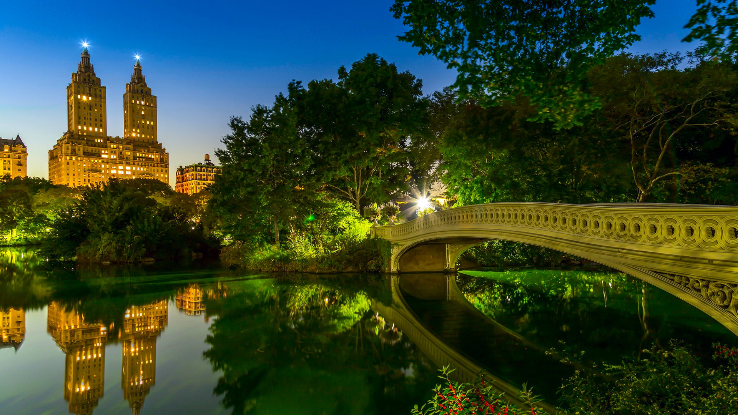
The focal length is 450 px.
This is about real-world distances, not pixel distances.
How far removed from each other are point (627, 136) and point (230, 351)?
1620cm

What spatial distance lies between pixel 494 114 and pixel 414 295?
355 inches

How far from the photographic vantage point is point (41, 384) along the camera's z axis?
795 centimetres

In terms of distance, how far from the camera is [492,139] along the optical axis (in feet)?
65.1

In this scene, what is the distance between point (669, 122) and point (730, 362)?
13376mm

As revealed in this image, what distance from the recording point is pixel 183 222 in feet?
124

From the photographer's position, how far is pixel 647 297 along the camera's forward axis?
576 inches

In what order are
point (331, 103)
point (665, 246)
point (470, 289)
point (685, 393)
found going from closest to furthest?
point (685, 393), point (665, 246), point (470, 289), point (331, 103)

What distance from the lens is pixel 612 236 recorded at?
809cm

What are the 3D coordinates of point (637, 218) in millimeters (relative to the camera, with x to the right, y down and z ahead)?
(4516, 178, 7492)

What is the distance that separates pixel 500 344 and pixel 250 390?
5.46 m

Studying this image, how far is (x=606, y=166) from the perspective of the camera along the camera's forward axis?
58.5 ft

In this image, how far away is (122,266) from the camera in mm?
28125

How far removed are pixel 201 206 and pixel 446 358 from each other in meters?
44.4

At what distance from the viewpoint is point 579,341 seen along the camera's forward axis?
9836 mm

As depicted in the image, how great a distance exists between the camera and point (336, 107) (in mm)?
25422

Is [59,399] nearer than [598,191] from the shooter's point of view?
Yes

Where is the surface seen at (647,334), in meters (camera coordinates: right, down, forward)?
(6.31, 2.89, 10.09)

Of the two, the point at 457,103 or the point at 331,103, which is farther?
the point at 331,103

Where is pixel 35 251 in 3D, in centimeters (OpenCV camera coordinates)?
(-2819, 372, 3766)

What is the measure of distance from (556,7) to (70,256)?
33541 millimetres

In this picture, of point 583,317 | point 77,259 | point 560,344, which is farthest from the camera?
point 77,259

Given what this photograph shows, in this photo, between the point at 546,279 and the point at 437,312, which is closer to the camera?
the point at 437,312
